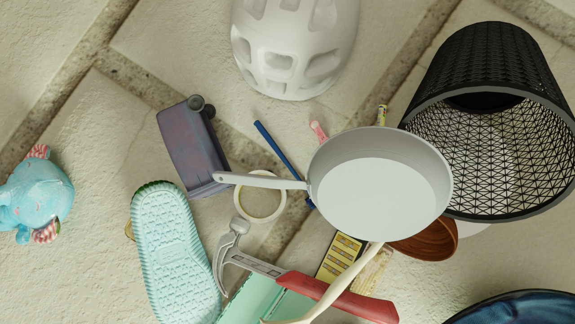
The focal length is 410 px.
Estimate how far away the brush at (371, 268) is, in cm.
70.5
